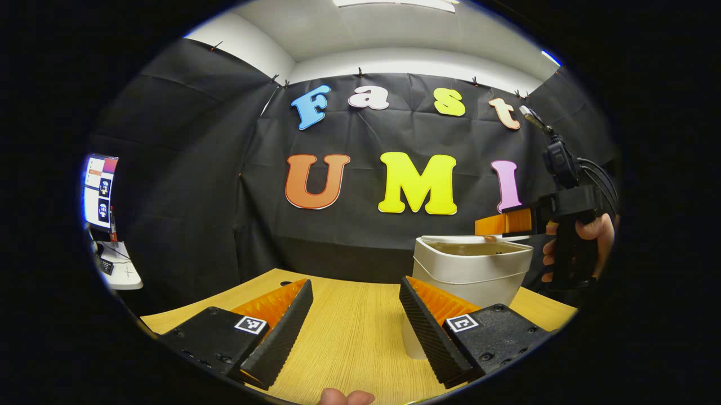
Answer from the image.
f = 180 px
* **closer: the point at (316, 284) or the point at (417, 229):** the point at (316, 284)
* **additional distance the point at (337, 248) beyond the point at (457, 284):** 51.8 cm
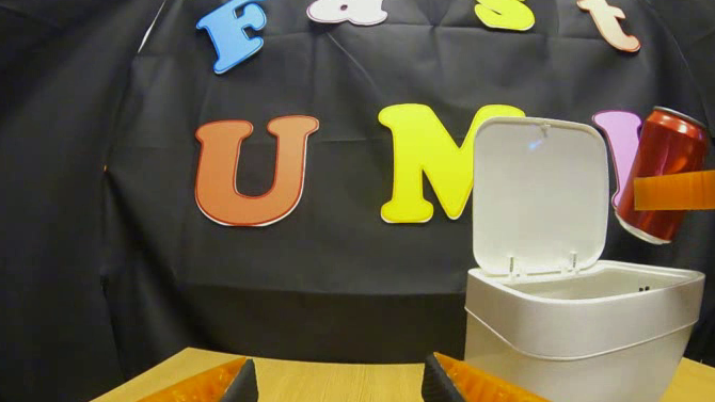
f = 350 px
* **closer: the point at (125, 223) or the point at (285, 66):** the point at (125, 223)
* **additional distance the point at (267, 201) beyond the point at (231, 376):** 58.5 cm
